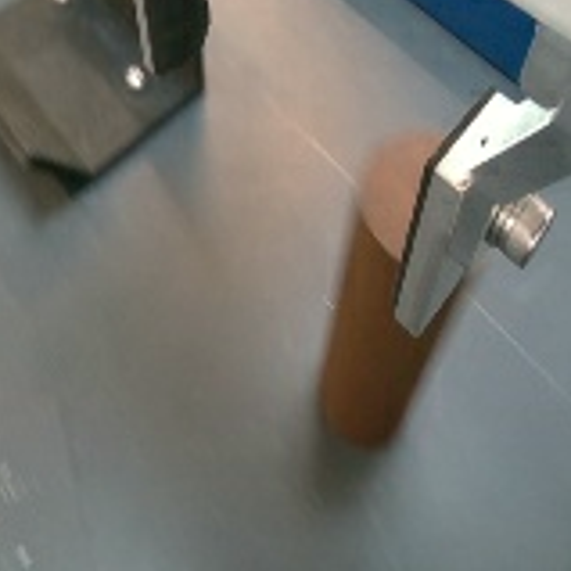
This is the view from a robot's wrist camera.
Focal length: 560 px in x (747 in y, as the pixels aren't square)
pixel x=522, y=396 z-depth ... 0.25 m
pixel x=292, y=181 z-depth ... 0.29 m
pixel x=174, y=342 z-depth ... 0.25 m
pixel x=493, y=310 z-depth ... 0.27 m
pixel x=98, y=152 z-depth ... 0.28 m
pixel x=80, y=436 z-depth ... 0.23 m
